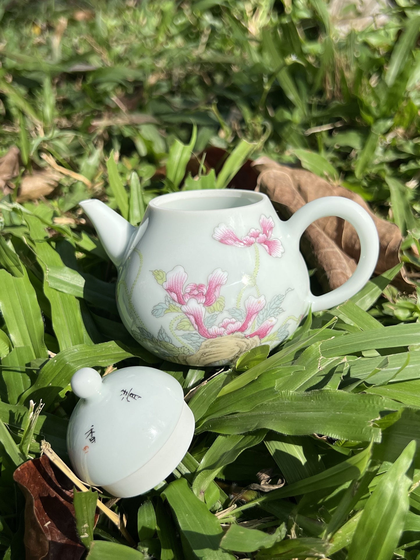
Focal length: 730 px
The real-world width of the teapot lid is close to 5.0 centimeters.
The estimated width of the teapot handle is 3.7 centimeters.
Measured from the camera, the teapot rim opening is 35.3 centimeters away.
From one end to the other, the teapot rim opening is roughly 5.7 centimeters.
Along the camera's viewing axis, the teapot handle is 33.1 centimeters out.
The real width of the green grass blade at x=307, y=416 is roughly 1.7 centimeters.
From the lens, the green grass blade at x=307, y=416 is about 28.7 centimeters away.
